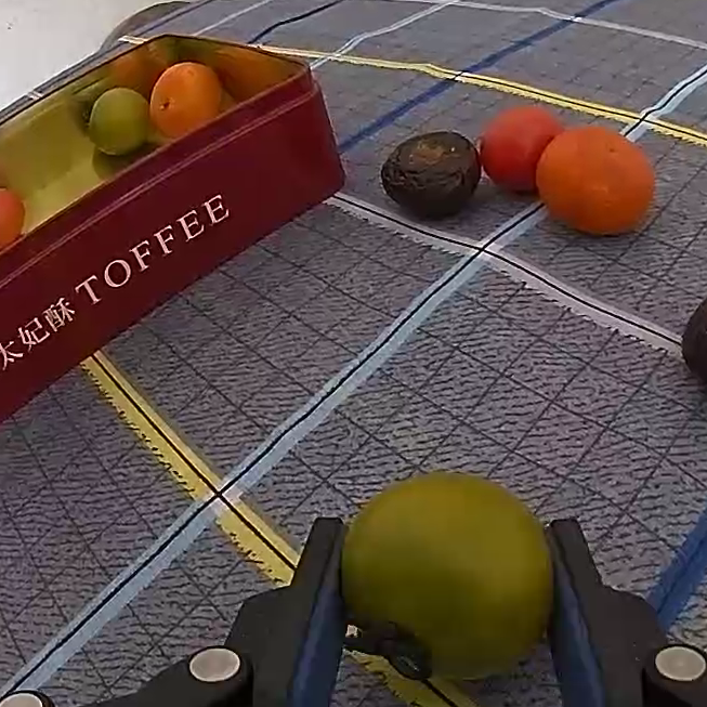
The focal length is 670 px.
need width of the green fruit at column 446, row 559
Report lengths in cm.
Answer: 3.5
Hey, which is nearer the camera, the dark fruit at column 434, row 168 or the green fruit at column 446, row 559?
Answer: green fruit
